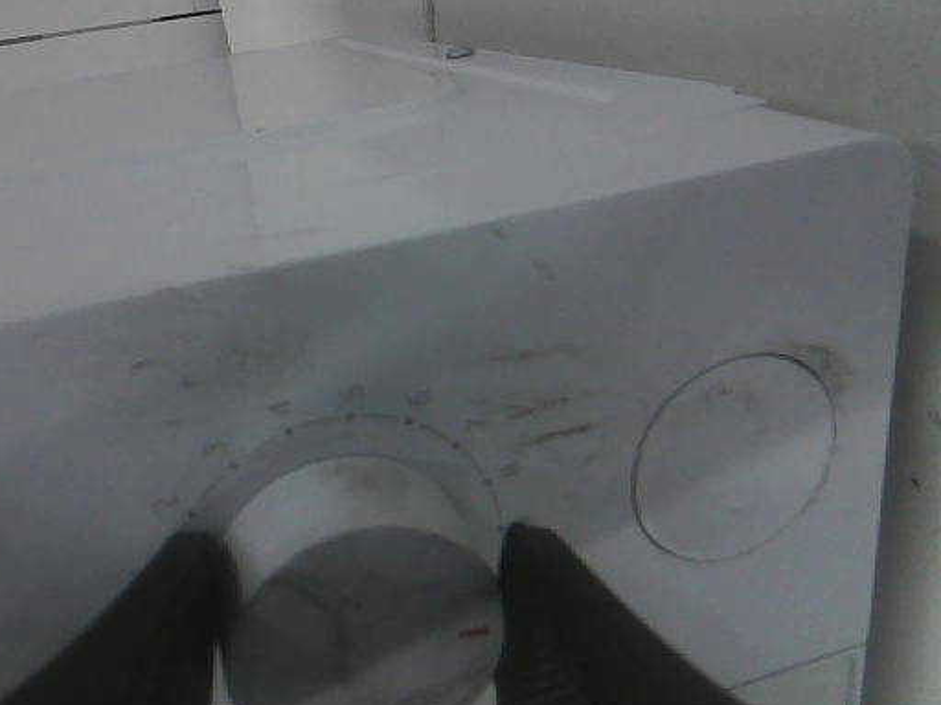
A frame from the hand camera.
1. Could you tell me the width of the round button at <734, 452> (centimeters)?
Approx. 3 centimeters.
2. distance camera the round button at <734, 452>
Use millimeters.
Approx. 142 millimeters.
